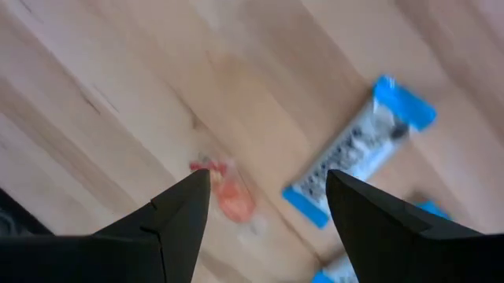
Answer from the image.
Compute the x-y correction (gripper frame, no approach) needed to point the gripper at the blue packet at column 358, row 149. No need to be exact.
Right by 48 mm, up by 2 mm.
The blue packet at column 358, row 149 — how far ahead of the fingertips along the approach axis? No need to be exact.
32 mm.
